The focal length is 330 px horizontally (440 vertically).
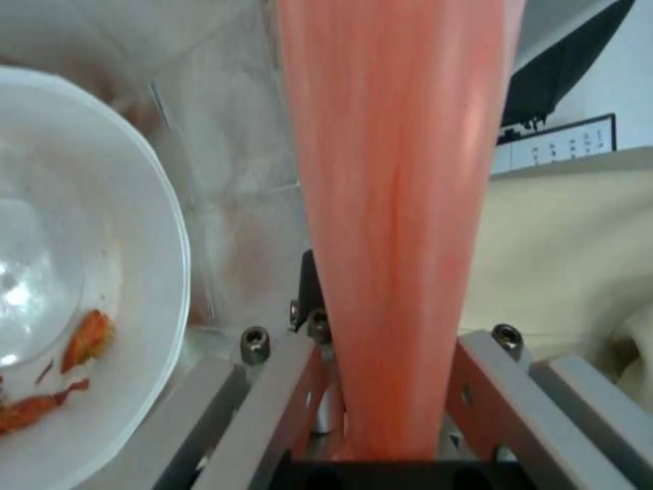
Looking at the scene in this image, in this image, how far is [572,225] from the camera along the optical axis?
1.901ft

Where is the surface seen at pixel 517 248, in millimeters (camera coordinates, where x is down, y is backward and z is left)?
(2, -617, -361)

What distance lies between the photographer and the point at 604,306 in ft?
1.783

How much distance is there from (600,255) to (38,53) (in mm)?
758

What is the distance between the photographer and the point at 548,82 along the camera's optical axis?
44.00 inches

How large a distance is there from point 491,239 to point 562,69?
0.779m

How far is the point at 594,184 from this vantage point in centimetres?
57.3

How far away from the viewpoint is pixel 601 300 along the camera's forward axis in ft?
1.784

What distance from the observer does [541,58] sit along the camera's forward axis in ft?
3.416

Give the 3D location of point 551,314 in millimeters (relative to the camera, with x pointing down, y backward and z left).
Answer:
(89, -582, -403)

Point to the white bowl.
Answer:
(103, 224)

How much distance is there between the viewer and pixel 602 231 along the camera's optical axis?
54.9 centimetres

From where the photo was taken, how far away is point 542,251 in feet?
1.980

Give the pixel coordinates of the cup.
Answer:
(395, 204)

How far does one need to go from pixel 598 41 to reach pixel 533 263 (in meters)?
0.789
